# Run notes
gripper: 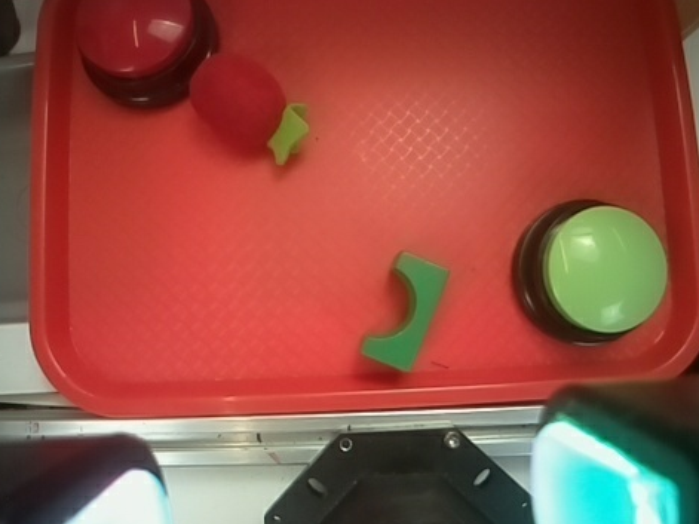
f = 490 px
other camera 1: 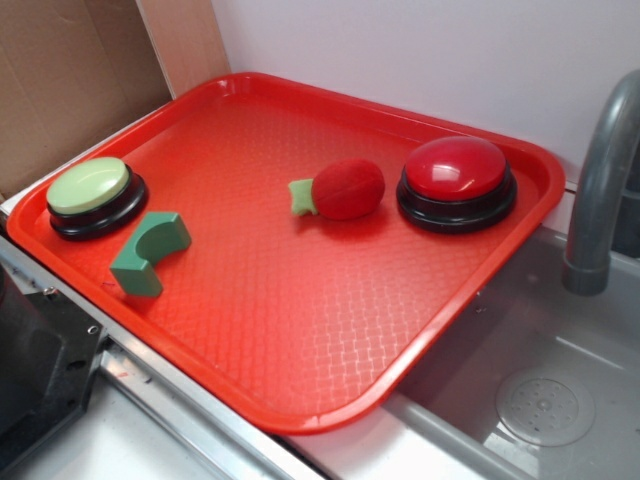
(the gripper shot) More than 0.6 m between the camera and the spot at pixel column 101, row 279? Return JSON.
{"result": false}
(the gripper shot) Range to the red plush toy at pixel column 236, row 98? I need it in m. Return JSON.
{"result_m": 0.280}
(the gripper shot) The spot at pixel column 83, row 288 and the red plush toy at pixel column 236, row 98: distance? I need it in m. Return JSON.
{"result_m": 0.151}
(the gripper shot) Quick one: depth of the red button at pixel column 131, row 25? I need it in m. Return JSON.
{"result_m": 0.289}
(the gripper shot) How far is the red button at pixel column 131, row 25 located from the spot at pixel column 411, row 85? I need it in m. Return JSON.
{"result_m": 0.174}
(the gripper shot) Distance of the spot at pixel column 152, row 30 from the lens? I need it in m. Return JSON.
{"result_m": 0.290}
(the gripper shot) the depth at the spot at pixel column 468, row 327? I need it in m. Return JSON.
{"result_m": 0.299}
